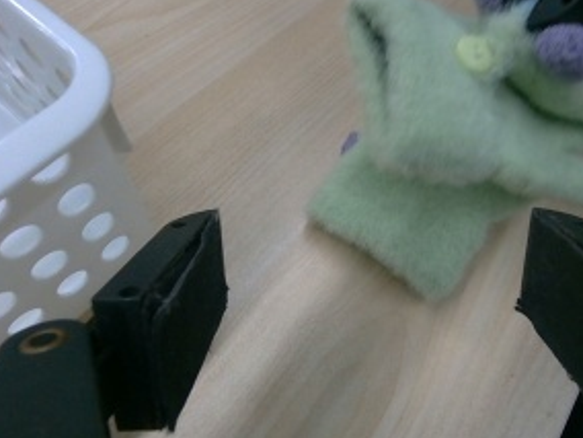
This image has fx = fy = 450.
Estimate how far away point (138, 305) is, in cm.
6.3
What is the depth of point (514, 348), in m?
0.155
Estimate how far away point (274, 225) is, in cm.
17.1
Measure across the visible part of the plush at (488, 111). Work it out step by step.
Actual span ≈ 8.0 cm
Opposite edges: (471, 260), (500, 9)
Span in pixels = √((500 − 471)² + (260 − 9)²) = 253 px
